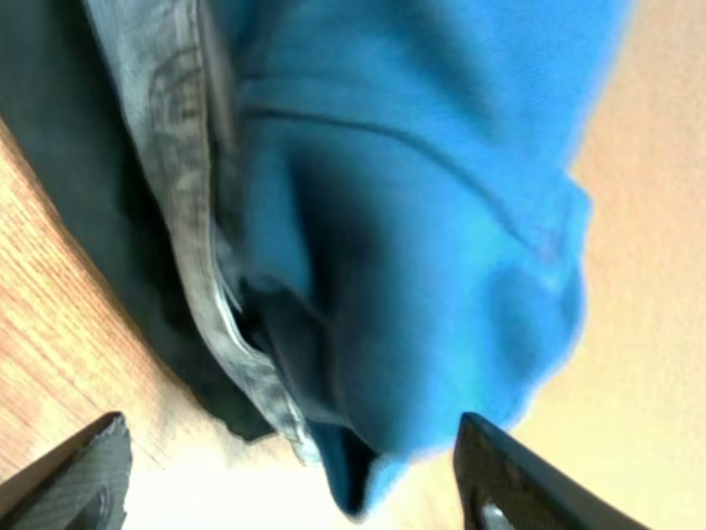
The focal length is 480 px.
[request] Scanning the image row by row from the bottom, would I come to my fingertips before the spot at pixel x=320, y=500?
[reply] no
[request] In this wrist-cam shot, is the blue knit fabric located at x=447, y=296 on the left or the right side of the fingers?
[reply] right
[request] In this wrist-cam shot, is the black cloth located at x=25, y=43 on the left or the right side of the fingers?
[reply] left
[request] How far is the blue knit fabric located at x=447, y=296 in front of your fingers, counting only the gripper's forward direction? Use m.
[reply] 0.031 m
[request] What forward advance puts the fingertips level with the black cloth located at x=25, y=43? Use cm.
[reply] 8.6 cm
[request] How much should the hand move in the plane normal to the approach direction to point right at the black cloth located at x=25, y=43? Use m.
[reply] 0.081 m to the left, then 0.070 m up
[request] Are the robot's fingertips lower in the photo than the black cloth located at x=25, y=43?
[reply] yes
